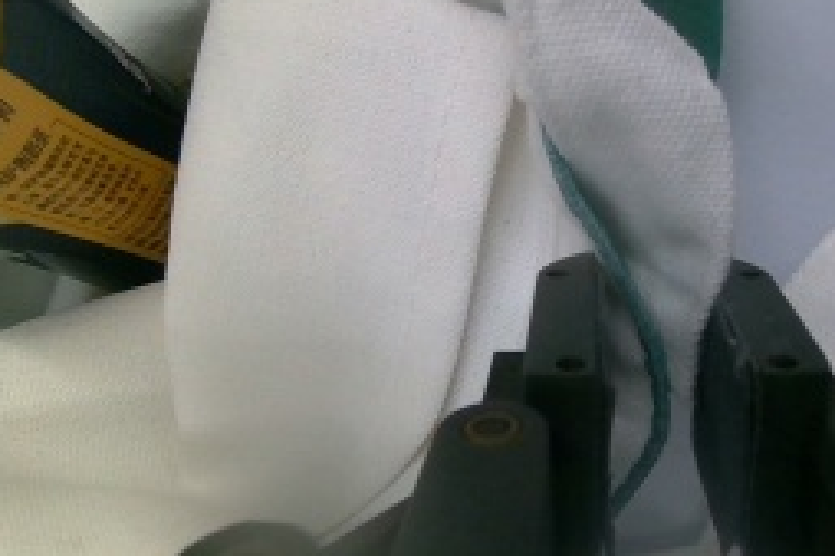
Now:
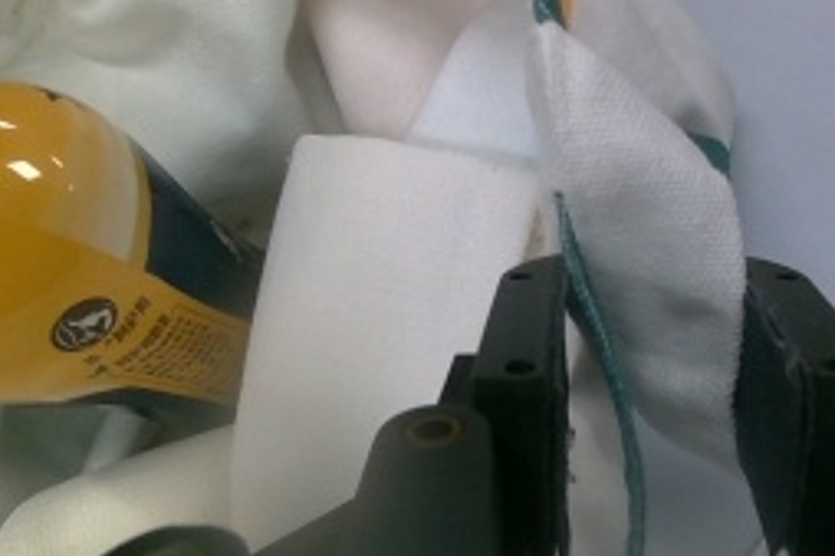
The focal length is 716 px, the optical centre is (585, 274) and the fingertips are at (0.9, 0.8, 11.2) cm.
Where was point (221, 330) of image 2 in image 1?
[128, 164]
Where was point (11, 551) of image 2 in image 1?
out of view
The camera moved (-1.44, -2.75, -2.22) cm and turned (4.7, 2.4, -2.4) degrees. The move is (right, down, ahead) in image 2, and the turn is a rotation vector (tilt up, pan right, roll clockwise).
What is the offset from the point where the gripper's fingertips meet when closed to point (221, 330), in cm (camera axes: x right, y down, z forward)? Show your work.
Same point in image 1: (128, 164)
Lens distortion: small
With the camera's turn undone = (128, 164) rotated by (-4.7, -2.4, 2.4) degrees = (94, 201)
Disparity in y = 201 − 330 = -129 px
Pixels from centre = 201 − 274 = -73 px
Depth = (focal length × move down − pixels from centre × move ahead) / disparity = (716 × (-2.75) − (-73) × (-2.22)) / (-129) = (-1969 − 162.06) / (-129) = -2131.06 / (-129) = 16.5 cm
Right of the camera = (x − centre x) × depth / focal length = (221 − 585) × 16.5 / 716 = -8.4 cm
Down from the camera = (y − centre y) × depth / focal length = (330 − 274) × 16.5 / 716 = 1.3 cm
From the fingertips = (right, down, depth) − fingertips = (-8.4, 1.3, 16.5) − (0.9, 0.8, 11.2) = (-9.3, 0.5, 5.3) cm
Would the fingertips close on that exact spot? no
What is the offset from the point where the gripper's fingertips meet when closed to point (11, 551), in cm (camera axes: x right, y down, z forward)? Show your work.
Same point in image 1: out of view, so can't triangulate
Estimated depth ≈ 15.0 cm
Right of the camera ≈ -12.2 cm
Down from the camera ≈ 5.9 cm
From the fingertips = (right, down, depth) − fingertips = (-12.2, 5.9, 15.0) − (0.9, 0.8, 11.2) = (-13.1, 5.1, 3.8) cm
Would the fingertips close on that exact spot? no
